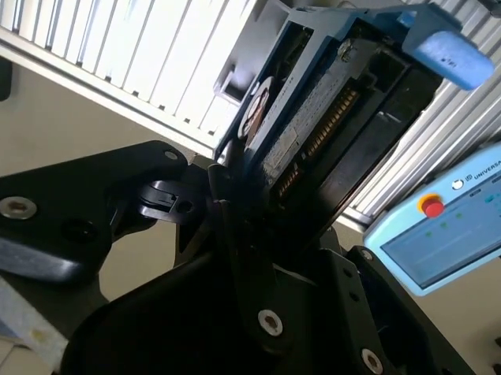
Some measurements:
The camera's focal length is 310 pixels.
The real-world distance between the surface at <401, 265> and the light blue pendant near <439, 235> is approximately 3.3 inches.
From the viewpoint of this photo, the light blue pendant near <439, 235> is 20.9 inches away.
Measured from the camera, the disk near <313, 125> is 3.8 inches away.
The disk near <313, 125> and the surface at <90, 189> sit about 2.6 inches from each other.
Depth comparison of the surface at <401, 265> and the surface at <172, 27>: the farther is the surface at <401, 265>.
Along the viewing axis, the surface at <108, 10> lies beyond the surface at <90, 189> by 12.3 inches.
